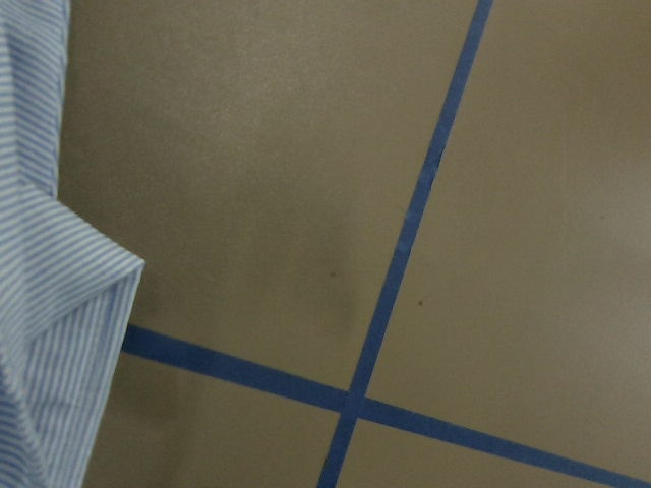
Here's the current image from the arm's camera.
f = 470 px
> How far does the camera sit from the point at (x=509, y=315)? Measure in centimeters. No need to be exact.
27
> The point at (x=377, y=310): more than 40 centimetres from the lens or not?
no
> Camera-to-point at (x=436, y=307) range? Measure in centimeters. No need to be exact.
24
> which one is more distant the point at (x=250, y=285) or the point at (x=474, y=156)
point at (x=474, y=156)
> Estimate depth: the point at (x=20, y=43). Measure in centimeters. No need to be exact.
14
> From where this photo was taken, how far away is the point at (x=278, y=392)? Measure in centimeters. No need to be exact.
20
